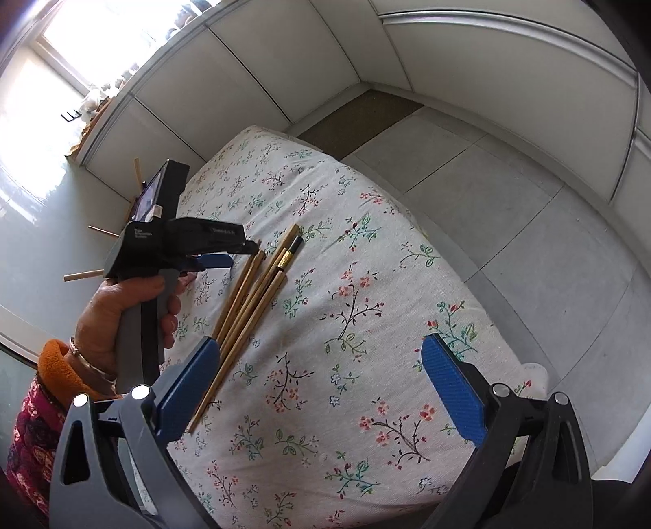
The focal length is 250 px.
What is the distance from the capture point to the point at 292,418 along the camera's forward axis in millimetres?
185

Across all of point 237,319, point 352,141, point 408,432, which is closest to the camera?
point 408,432

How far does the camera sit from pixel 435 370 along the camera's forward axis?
9.5cm

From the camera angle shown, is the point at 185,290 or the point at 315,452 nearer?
the point at 315,452

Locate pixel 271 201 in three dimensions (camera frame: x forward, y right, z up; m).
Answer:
(0.358, -0.073, 0.100)

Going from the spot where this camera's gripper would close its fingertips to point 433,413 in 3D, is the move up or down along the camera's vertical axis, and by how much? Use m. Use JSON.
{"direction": "down", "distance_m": 0.059}

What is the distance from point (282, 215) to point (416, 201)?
0.424 meters

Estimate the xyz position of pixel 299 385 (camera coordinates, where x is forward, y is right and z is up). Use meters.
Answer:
(0.197, -0.018, -0.099)

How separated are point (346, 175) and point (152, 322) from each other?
260 mm

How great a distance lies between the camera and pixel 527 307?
1.179ft

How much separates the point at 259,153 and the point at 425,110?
2.259ft

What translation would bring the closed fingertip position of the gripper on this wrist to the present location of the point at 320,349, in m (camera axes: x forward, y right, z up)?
(0.075, -0.002, -0.031)

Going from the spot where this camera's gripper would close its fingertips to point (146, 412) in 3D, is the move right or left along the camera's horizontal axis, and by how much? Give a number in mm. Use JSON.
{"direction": "left", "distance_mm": 56}

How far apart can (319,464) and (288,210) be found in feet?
0.927

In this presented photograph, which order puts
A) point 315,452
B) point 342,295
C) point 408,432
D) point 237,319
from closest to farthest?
1. point 408,432
2. point 315,452
3. point 342,295
4. point 237,319

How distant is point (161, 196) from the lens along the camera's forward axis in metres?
0.184

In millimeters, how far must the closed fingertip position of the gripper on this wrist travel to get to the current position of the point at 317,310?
93

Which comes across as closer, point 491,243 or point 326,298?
point 326,298

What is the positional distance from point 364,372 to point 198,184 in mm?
597

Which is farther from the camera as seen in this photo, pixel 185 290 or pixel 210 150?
pixel 210 150

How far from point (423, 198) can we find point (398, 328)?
0.515m

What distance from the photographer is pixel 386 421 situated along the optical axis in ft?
0.487

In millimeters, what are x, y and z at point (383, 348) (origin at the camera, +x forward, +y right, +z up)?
(176, 47, -59)

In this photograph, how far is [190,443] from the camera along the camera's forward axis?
22.4cm

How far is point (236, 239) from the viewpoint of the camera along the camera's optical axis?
233 millimetres

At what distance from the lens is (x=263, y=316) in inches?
10.08

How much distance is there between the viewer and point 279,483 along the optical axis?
15.7 centimetres
